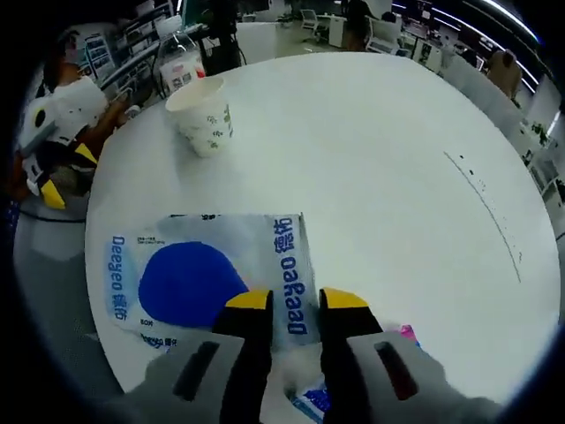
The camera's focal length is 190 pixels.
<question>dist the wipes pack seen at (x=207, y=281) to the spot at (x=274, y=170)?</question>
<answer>123 millimeters</answer>
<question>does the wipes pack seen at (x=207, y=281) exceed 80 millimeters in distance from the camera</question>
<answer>Yes</answer>
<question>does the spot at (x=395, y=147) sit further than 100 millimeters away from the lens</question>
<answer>Yes</answer>
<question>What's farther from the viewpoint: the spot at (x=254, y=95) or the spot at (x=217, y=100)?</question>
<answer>The spot at (x=254, y=95)</answer>
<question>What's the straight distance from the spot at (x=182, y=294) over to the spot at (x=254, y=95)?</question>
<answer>300 millimeters</answer>
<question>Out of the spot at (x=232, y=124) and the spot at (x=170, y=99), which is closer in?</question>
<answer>The spot at (x=170, y=99)</answer>
